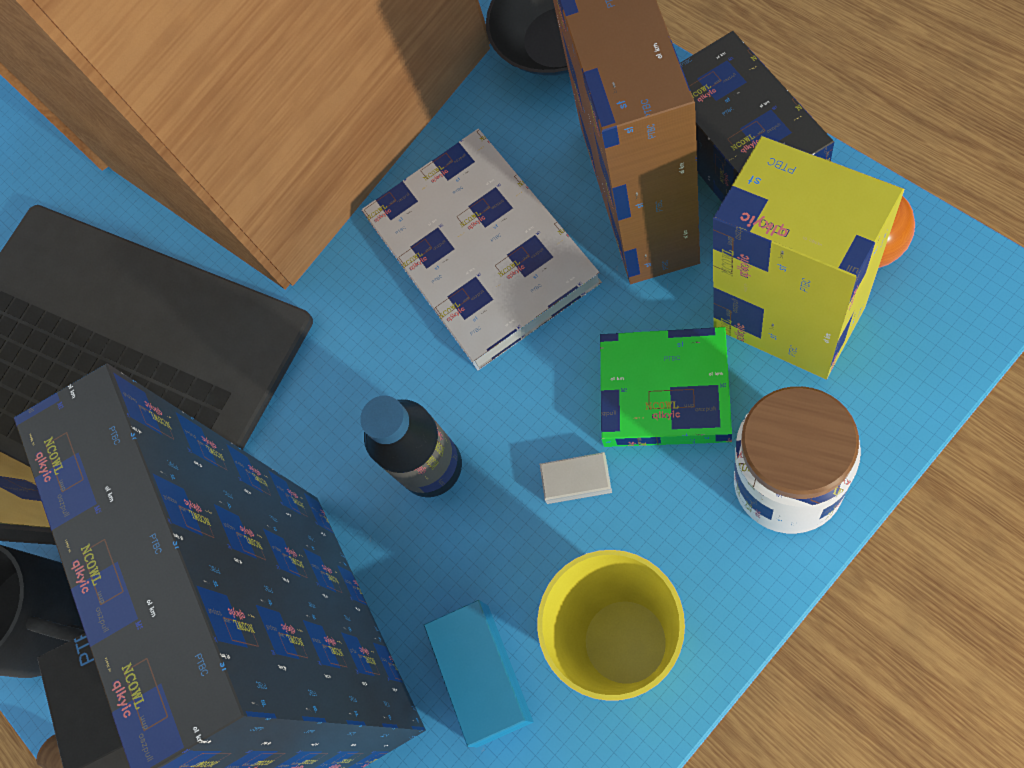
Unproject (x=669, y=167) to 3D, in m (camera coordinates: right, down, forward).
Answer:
(0.103, -0.141, 0.636)

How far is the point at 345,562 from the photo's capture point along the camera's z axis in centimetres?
73.4

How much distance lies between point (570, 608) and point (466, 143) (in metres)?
0.410

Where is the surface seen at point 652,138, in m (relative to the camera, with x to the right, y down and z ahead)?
(0.087, -0.152, 0.603)

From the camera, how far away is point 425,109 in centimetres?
85.6

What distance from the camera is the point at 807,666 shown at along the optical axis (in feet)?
4.268

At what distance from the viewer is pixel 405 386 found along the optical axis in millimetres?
783

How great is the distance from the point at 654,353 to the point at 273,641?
35.8 cm

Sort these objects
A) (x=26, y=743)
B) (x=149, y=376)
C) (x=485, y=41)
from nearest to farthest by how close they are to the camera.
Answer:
1. (x=26, y=743)
2. (x=149, y=376)
3. (x=485, y=41)

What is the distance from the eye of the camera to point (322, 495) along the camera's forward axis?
76.4 centimetres

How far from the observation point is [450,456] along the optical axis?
718mm

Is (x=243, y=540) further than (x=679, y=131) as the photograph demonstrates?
No

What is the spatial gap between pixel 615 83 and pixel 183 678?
1.347 feet

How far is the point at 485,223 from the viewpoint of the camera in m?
0.801

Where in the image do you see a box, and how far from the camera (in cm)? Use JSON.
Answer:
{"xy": [636, 129], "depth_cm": 59.1}

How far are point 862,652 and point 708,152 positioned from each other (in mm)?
826

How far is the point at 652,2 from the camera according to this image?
610 millimetres

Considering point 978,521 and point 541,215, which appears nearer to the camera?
point 541,215
